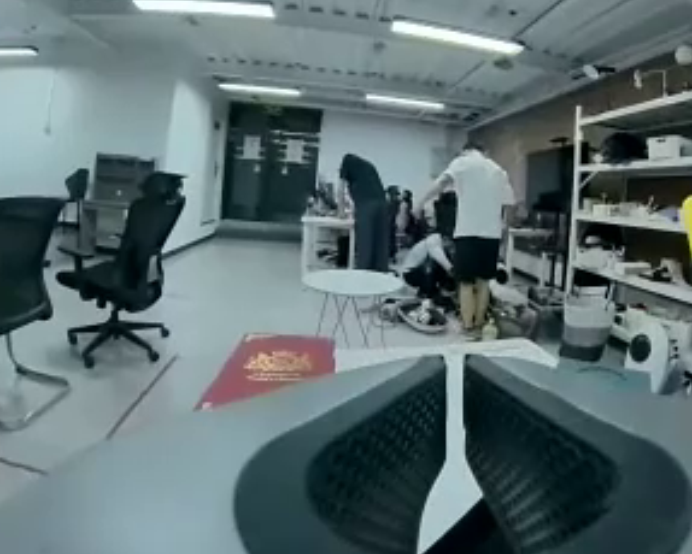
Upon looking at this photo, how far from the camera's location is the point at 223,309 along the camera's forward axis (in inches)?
135.35

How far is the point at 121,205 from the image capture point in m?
4.80

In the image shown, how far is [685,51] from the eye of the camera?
4.423 ft

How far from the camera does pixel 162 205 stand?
7.094 feet

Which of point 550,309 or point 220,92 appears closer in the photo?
point 550,309

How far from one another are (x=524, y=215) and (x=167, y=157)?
4.84 metres

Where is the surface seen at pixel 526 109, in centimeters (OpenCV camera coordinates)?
(264.5, -245.5, 454.4)

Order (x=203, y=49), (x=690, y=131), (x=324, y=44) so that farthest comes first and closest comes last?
(x=203, y=49) → (x=324, y=44) → (x=690, y=131)

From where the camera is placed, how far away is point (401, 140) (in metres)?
5.37

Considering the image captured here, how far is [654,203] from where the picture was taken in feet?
6.53

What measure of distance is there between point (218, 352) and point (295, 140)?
166.57 inches

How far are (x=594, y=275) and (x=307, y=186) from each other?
4.50 metres

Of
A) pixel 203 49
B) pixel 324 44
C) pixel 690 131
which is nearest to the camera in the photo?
pixel 690 131

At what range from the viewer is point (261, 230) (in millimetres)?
6388

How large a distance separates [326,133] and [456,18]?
2.92 metres

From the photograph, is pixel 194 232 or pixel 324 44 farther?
pixel 194 232

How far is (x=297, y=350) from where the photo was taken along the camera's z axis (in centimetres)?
68.3

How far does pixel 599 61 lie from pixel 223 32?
4669 millimetres

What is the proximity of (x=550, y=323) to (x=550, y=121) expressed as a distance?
293.4cm

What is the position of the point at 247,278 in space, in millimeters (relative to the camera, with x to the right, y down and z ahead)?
(-1160, 33, 4472)

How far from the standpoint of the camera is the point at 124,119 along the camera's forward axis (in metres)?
4.38

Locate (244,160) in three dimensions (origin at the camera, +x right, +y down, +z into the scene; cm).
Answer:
(-177.9, -189.9, 609.6)

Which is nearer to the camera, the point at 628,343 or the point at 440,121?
the point at 628,343
